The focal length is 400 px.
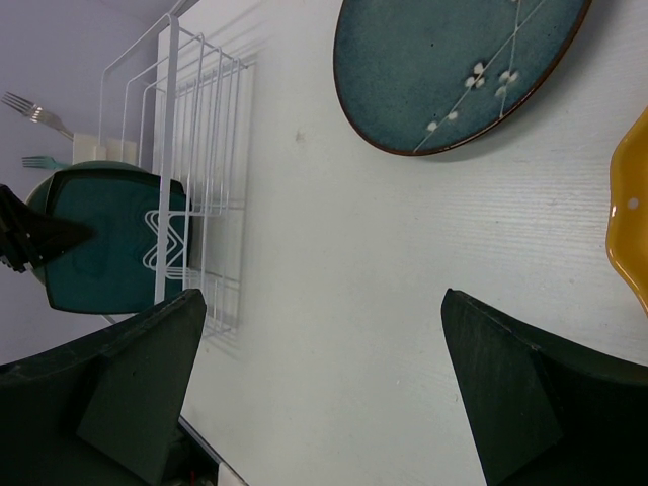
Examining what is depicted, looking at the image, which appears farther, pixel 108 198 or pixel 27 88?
pixel 27 88

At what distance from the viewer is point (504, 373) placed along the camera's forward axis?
9.5 centimetres

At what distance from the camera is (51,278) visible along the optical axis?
509 millimetres

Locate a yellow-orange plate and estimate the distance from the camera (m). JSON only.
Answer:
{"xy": [633, 218], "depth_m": 0.206}

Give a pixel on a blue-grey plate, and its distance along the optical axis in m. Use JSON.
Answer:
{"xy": [456, 71], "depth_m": 0.292}

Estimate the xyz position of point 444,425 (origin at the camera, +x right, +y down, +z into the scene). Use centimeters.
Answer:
(9.5, 14.0, 30.1)

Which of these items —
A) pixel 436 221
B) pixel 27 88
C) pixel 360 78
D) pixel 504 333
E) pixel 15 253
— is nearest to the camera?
pixel 504 333

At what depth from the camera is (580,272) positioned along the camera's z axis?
237 mm

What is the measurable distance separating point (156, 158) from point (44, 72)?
22.9 cm

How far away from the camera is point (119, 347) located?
90 mm

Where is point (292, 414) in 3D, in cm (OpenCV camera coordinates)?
(-3.2, 19.3, 44.4)

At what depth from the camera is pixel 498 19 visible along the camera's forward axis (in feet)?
0.88

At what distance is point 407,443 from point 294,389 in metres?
0.15

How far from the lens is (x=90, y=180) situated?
1.716ft

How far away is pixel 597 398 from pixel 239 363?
51.0 cm

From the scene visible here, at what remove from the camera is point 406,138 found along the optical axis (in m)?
0.31

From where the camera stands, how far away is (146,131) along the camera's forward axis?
79.2 cm

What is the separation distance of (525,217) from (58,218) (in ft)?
1.70
